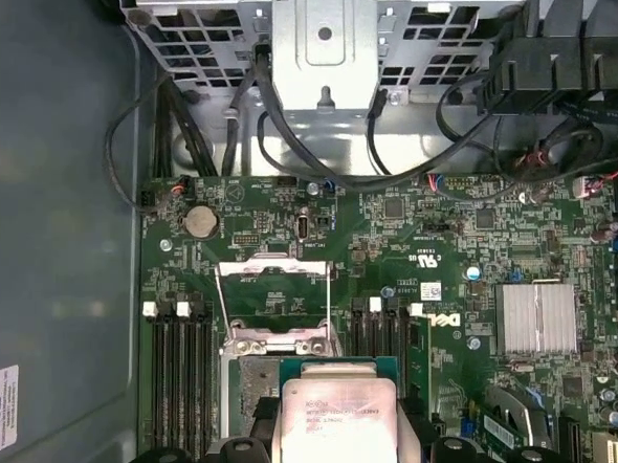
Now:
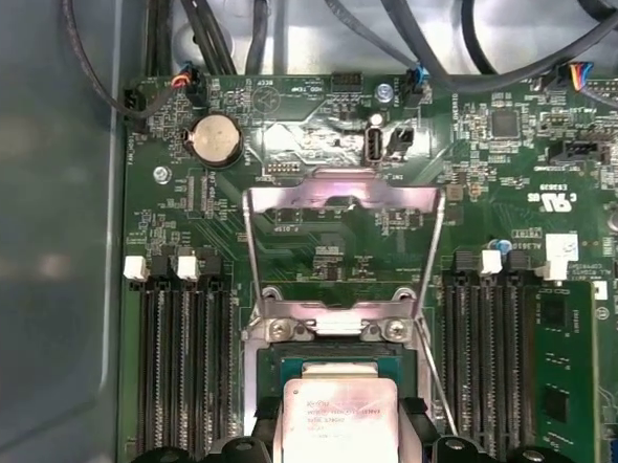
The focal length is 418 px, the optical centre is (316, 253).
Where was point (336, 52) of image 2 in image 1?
[283, 156]
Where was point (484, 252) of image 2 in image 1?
[371, 298]
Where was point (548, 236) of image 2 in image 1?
[421, 284]
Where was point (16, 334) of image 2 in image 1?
[85, 355]
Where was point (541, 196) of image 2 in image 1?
[417, 257]
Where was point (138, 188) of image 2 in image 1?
[150, 253]
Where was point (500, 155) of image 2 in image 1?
[390, 229]
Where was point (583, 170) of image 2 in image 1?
[446, 239]
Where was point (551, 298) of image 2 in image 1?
[414, 327]
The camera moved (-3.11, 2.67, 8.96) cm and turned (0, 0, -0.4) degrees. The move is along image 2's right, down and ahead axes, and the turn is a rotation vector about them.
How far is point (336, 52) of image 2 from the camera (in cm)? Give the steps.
Match in image 1: (283, 156)
Lens distortion: small
With the camera's turn undone = (283, 156) rotated by (0, 0, 0.4) degrees = (284, 156)
Shift in y = 156 − 52 = 104 px
Pixels from centre = 156 − 253 = -97 px
Depth = (focal length × move down − pixels from centre × move ahead) / shift = (418 × 2.67 − (-97) × 8.96) / 104 = (1116.06 − (-869.12)) / 104 = 1985.18 / 104 = 19.1 cm
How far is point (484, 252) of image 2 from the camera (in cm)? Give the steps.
Match in image 1: (371, 298)
Lens distortion: small
With the camera's turn undone = (371, 298) rotated by (0, 0, 0.4) degrees = (371, 298)
Shift in x = 371 − 484 = -113 px
Pixels from centre = 371 − 316 = 55 px
Depth = (focal length × move right − pixels from centre × move ahead) / shift = (418 × (-3.11) − 55 × 8.96) / (-113) = (-1299.98 − 492.8) / (-113) = -1792.78 / (-113) = 15.9 cm
